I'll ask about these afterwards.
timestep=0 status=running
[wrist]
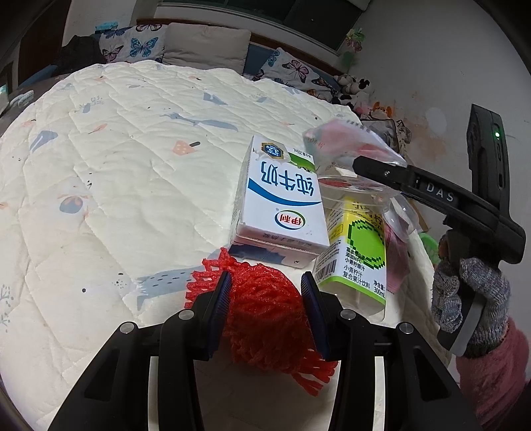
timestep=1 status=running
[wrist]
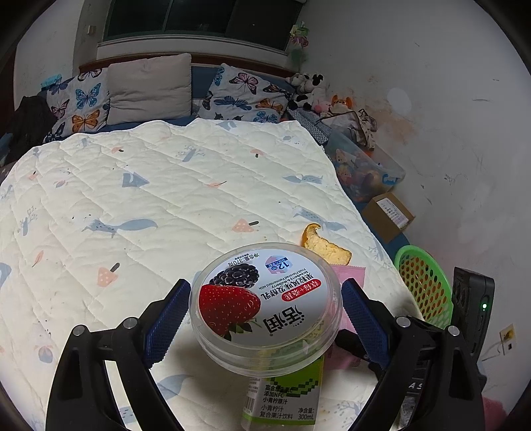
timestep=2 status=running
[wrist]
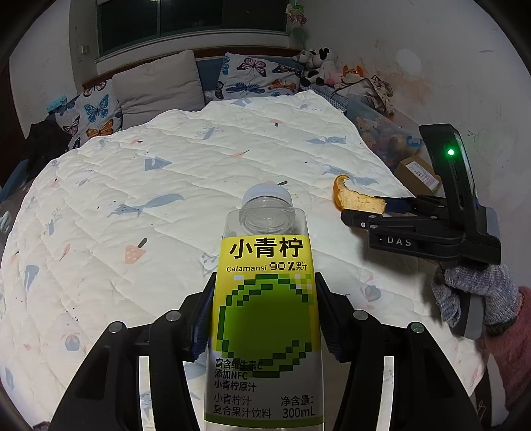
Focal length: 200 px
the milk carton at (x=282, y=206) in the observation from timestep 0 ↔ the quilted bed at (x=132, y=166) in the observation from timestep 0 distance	14.4 cm.
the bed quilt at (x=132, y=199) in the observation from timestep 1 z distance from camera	23.8 cm.
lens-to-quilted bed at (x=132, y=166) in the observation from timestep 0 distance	15.8 cm.
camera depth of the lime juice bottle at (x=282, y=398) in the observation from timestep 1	10.6 cm.
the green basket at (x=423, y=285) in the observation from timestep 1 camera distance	43.3 cm.
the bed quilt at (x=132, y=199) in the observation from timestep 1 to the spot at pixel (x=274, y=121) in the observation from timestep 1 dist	128.3 cm.
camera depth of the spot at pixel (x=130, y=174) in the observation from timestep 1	26.7 cm.
